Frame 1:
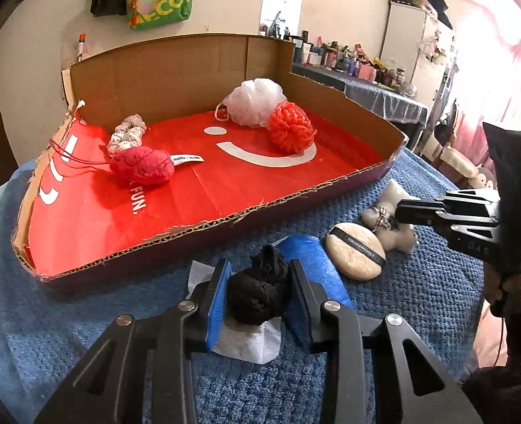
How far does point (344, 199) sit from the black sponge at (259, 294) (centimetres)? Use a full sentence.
Measured point to point, the black sponge at (259, 294) and point (344, 199) are 14.4 centimeters apart.

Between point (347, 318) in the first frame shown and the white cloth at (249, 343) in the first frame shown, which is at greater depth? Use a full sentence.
Between point (347, 318) in the first frame shown and the white cloth at (249, 343) in the first frame shown, the one lying at greater depth is the white cloth at (249, 343) in the first frame shown.

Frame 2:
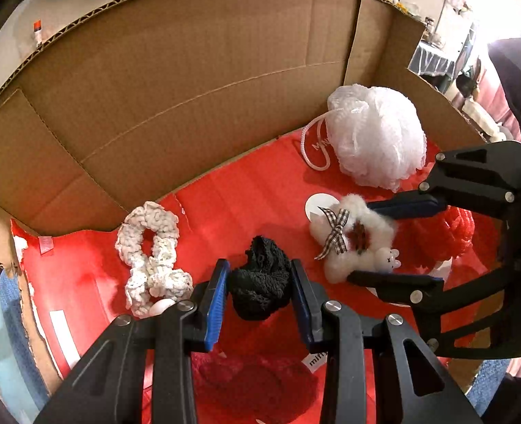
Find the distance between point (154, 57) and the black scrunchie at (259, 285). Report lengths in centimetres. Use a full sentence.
Point (154, 57) and the black scrunchie at (259, 285) sit about 11.9 centimeters from each other.

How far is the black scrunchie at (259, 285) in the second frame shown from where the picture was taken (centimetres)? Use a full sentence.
The range from the camera to the black scrunchie at (259, 285) in the second frame shown is 9.7 centimeters.

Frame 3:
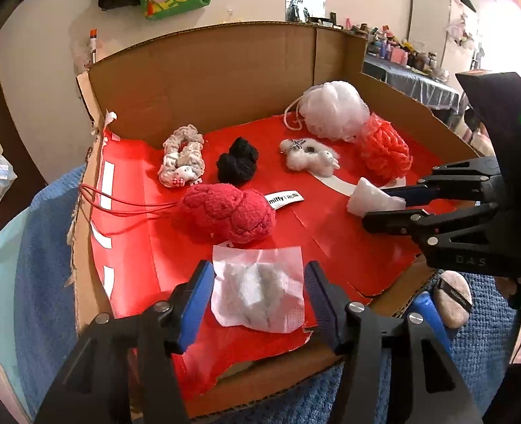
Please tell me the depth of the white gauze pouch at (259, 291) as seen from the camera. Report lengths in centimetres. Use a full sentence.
Measured from the camera, the white gauze pouch at (259, 291) is 12.2 centimeters away.

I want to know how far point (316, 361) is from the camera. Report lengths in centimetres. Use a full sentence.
Looking through the camera, point (316, 361) is about 7.7 centimeters away.

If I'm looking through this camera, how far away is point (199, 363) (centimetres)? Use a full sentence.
Point (199, 363) lies at roughly 9.3 centimeters from the camera.

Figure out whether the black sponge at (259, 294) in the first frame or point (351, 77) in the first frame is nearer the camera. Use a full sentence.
Of point (351, 77) in the first frame and the black sponge at (259, 294) in the first frame, the shallower in depth is the black sponge at (259, 294) in the first frame.

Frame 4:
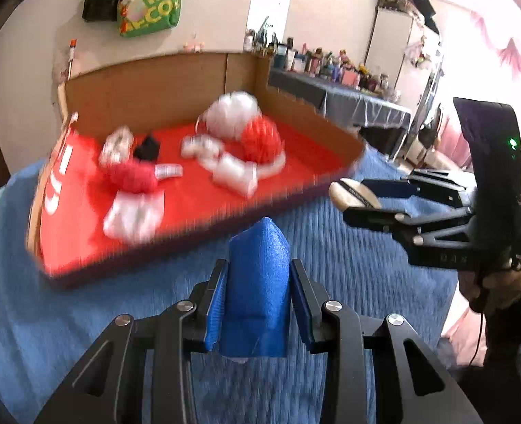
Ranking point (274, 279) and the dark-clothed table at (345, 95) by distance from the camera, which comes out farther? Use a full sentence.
For point (274, 279) versus the dark-clothed table at (345, 95), the deeper object is the dark-clothed table at (345, 95).

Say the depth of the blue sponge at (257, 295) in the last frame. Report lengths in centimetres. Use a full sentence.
The blue sponge at (257, 295) in the last frame appears at a camera distance of 9.3 centimeters.

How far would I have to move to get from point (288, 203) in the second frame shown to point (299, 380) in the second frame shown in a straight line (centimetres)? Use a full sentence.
Taking depth into account, point (288, 203) in the second frame shown and point (299, 380) in the second frame shown are 11.4 centimeters apart.

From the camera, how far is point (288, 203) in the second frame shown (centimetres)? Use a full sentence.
Point (288, 203) in the second frame shown has a depth from the camera of 15.0 centimeters.

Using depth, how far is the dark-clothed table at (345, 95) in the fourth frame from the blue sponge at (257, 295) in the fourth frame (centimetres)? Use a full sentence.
A string stretched from the dark-clothed table at (345, 95) in the fourth frame to the blue sponge at (257, 295) in the fourth frame would measure 106.6 centimeters.

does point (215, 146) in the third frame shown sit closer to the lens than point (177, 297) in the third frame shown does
nope

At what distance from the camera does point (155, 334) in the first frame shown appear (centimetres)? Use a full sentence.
The distance from the camera to point (155, 334) in the first frame shown comes out to 6.3 centimeters.

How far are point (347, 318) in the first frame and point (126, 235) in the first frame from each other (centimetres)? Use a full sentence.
Measured point to point, point (347, 318) in the first frame and point (126, 235) in the first frame are 15.6 centimeters apart.

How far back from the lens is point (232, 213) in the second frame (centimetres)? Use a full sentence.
Point (232, 213) in the second frame appears at a camera distance of 14.6 centimeters.

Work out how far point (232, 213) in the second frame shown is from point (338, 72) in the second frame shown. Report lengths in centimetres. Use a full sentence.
The 3D distance between point (232, 213) in the second frame shown and point (338, 72) in the second frame shown comes to 14.9 centimeters.

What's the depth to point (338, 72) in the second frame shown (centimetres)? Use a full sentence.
Along the camera's viewing axis, point (338, 72) in the second frame shown is 14.3 centimeters out.

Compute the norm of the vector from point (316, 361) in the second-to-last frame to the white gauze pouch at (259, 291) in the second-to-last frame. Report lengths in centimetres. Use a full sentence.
Going straight from point (316, 361) in the second-to-last frame to the white gauze pouch at (259, 291) in the second-to-last frame covers 5.6 centimeters.

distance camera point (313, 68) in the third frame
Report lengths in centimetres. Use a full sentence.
Seen from the camera, point (313, 68) in the third frame lies at a depth of 24.4 centimeters.

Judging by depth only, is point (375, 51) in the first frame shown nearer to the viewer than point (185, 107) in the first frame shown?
nope

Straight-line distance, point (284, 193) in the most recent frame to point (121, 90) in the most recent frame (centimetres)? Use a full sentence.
The distance separating point (284, 193) in the most recent frame and point (121, 90) in the most recent frame is roughly 29.4 centimeters.

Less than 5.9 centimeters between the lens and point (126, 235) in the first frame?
nope

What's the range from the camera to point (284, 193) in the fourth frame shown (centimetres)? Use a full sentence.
The scene depth at point (284, 193) in the fourth frame shown is 18.3 centimeters.

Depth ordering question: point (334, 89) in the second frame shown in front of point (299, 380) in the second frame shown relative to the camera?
nope

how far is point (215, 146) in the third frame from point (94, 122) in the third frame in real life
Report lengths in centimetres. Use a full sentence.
The real-world distance between point (94, 122) in the third frame and point (215, 146) in the third frame is approximately 14.0 centimeters.

